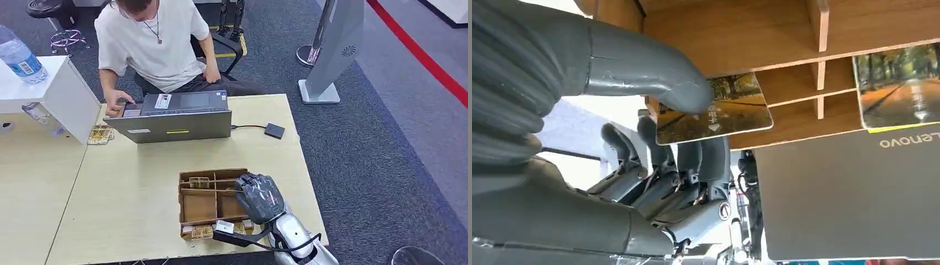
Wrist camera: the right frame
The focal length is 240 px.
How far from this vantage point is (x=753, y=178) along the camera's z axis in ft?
6.711

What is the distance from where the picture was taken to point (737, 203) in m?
2.008

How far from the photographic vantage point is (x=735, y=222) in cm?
194.8

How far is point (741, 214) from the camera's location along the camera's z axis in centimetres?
195.7
